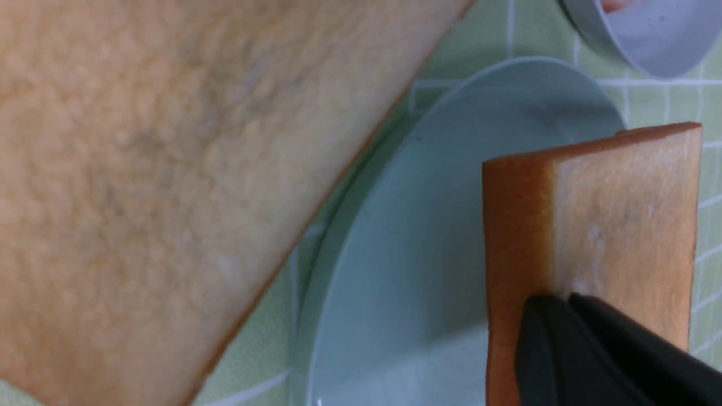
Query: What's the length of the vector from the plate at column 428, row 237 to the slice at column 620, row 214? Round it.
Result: 6 cm
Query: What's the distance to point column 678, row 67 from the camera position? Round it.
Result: 25 cm
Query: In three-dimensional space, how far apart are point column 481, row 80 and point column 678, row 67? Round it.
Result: 14 cm
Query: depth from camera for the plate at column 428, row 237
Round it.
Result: 18 cm
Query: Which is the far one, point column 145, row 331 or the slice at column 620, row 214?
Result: the slice at column 620, row 214
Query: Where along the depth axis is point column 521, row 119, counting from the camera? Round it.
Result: 20 cm
